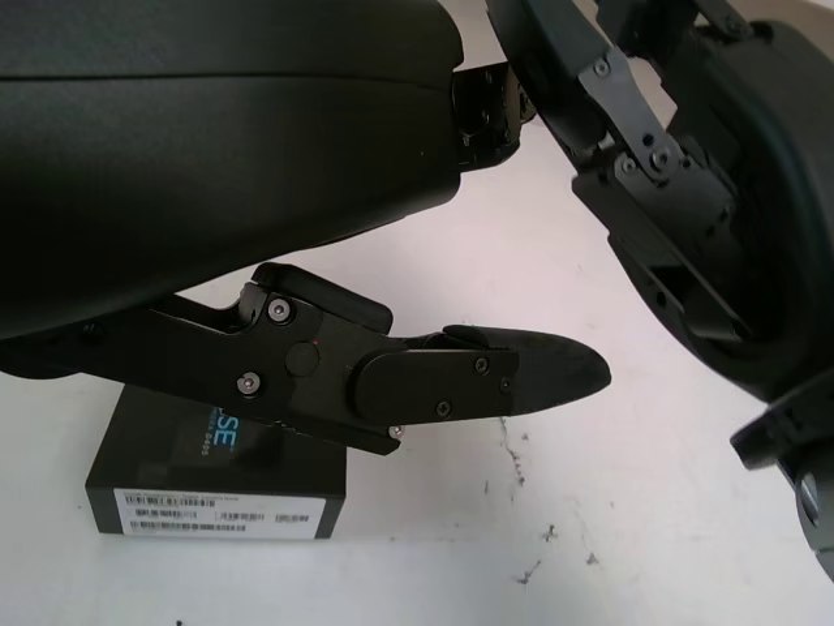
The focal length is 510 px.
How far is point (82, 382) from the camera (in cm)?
23.0
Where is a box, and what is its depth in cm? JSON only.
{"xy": [184, 468], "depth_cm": 18.2}
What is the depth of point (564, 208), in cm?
52.1
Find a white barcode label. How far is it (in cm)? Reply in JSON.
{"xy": [160, 514], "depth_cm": 18.6}
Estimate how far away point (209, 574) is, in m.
0.197
